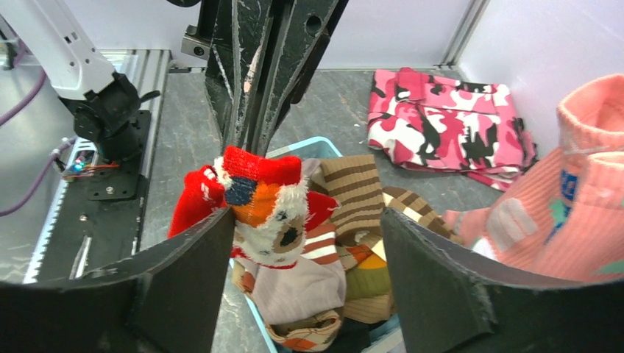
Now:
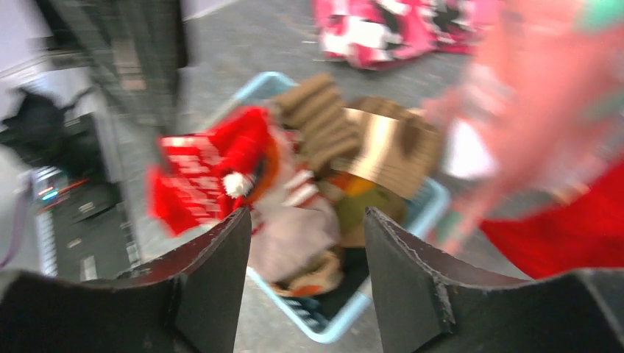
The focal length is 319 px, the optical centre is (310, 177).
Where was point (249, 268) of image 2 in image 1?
[251, 302]
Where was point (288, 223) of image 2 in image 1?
[301, 274]
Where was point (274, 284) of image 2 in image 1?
[270, 325]
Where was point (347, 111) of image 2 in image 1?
[383, 194]
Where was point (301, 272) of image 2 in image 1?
[300, 323]
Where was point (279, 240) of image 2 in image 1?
[289, 286]
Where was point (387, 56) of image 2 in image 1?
[419, 162]
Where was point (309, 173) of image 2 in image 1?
[332, 234]
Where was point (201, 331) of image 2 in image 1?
on the gripper
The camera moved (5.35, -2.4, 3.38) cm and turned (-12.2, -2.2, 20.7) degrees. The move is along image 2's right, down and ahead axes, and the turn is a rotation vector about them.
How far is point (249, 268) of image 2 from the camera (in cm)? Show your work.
In image 1: (251, 302)
Lens distortion: small
With the camera's turn undone = (251, 302) rotated by (12.2, 2.2, -20.7) degrees = (300, 239)
Shift in x = 300 - 249 = 51 px
Pixels from centre = 300 - 310 = -10 px
Depth = (focal length * move right - pixels from centre * move ahead) / shift = (319 * 5.35 - (-10) * 3.38) / 51 = (1706.65 - (-33.8)) / 51 = 1740.45 / 51 = 34.1 cm
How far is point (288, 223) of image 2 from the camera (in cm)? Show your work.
In image 1: (301, 274)
Lens distortion: small
With the camera's turn undone = (301, 274) rotated by (12.2, 2.2, -20.7) degrees = (335, 200)
Shift in x = 335 - 288 = 47 px
Pixels from centre = 335 - 310 = 25 px
Depth = (focal length * move right - pixels from centre * move ahead) / shift = (319 * 5.35 - 25 * 3.38) / 47 = (1706.65 - 84.5) / 47 = 1622.15 / 47 = 34.5 cm
